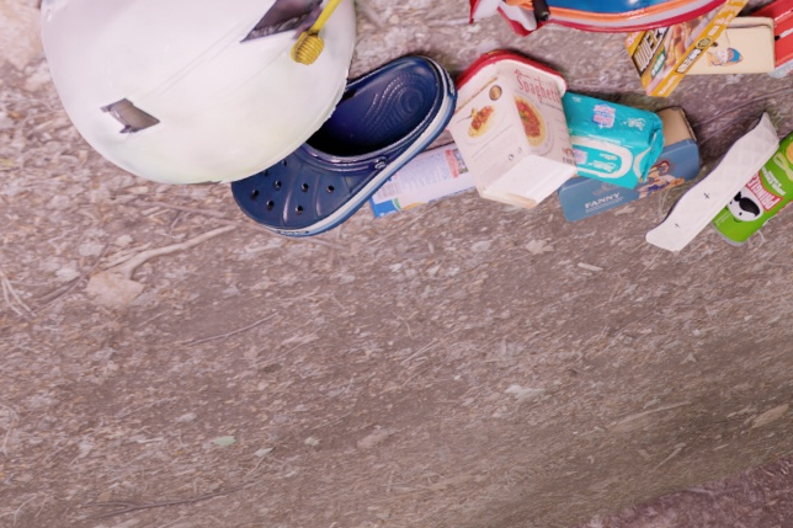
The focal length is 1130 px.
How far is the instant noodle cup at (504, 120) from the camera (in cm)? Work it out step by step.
Endpoints: (511, 51), (511, 205)
Actual size ≈ 15.4 cm
Apparent size = 205 - 51 = 154 px
Depth = focal length * actual size / apparent size = 1130 * 15.4 / 154 = 113.0 cm
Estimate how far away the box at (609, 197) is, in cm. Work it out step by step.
Endpoints: (557, 196), (698, 146)
Actual size ≈ 17.2 cm
Apparent size = sqrt((698 - 557)^2 + (196 - 146)^2) = 150 px
Depth = focal length * actual size / apparent size = 1130 * 17.2 / 150 = 129.6 cm
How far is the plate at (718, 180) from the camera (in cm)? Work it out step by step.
Endpoints: (775, 129), (658, 247)
Actual size ≈ 19.5 cm
Apparent size = sqrt((775 - 658)^2 + (247 - 129)^2) = 166 px
Depth = focal length * actual size / apparent size = 1130 * 19.5 / 166 = 132.7 cm
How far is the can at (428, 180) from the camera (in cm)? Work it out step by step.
Endpoints: (370, 204), (471, 174)
Actual size ≈ 11.2 cm
Apparent size = sqrt((471 - 370)^2 + (204 - 174)^2) = 105 px
Depth = focal length * actual size / apparent size = 1130 * 11.2 / 105 = 120.5 cm
